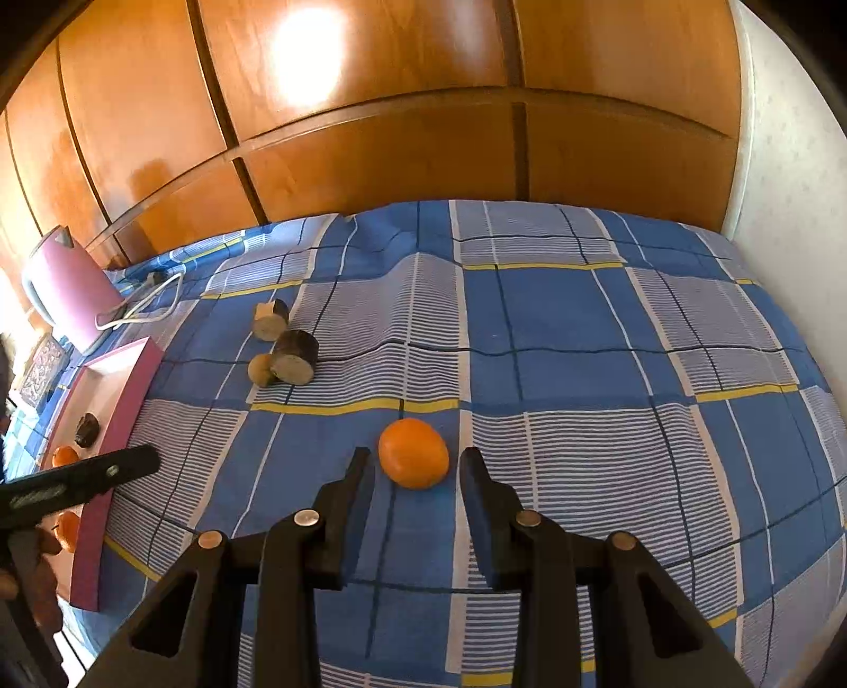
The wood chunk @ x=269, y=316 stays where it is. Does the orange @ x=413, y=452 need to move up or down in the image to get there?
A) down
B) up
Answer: B) up
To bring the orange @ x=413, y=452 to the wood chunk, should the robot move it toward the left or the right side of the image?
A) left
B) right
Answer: A) left
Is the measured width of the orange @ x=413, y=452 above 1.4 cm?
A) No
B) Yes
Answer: B) Yes
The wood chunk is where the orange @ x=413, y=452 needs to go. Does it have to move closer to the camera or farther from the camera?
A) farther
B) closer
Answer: A) farther
